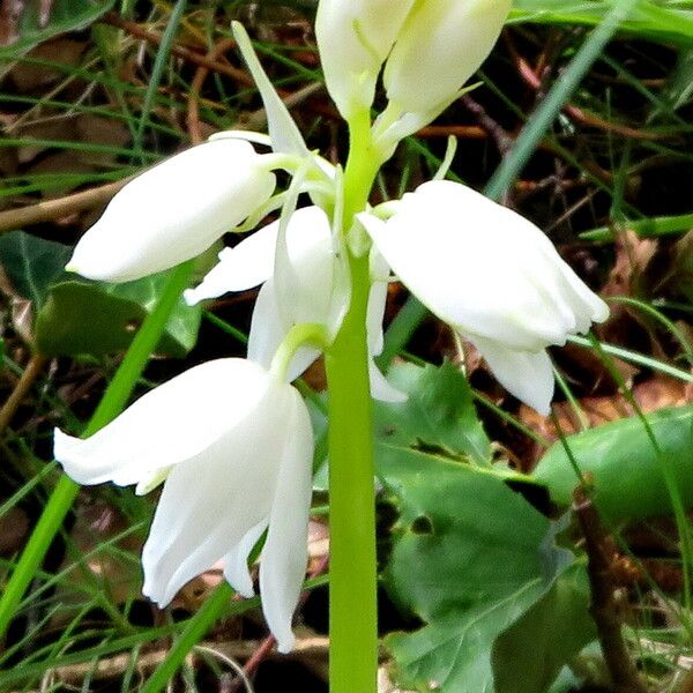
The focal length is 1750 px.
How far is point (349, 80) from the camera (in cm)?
12.5
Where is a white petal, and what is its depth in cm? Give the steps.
Location: (288, 529)
Opposite edges: (278, 649), (299, 395)
Span in pixels = √((299 − 278)² + (649 − 395)²) = 255 px
Actual span ≈ 1.8 cm
Distance = focal length × actual span ÷ span in pixels = 1750 × 1.8 ÷ 255 = 12.4 cm
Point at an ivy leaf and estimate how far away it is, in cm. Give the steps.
Location: (109, 319)
Opposite edges: (36, 320), (200, 317)
Span in pixels = √((200 − 36)² + (320 − 317)²) = 164 px
Actual span ≈ 1.8 cm
Distance = focal length × actual span ÷ span in pixels = 1750 × 1.8 ÷ 164 = 19.2 cm
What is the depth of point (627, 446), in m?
0.178
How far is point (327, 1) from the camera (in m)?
0.124
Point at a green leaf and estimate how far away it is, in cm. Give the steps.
Location: (460, 566)
Opposite edges: (455, 462), (464, 691)
Span in pixels = √((464 − 455)² + (691 − 462)²) = 229 px
Actual span ≈ 2.2 cm
Distance = focal length × actual span ÷ span in pixels = 1750 × 2.2 ÷ 229 = 16.8 cm
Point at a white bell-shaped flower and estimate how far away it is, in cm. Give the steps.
Location: (214, 481)
Opposite edges: (151, 390), (292, 645)
Span in pixels = √((292 − 151)² + (645 − 390)²) = 291 px
Actual span ≈ 2.0 cm
Distance = focal length × actual span ÷ span in pixels = 1750 × 2.0 ÷ 291 = 12.0 cm
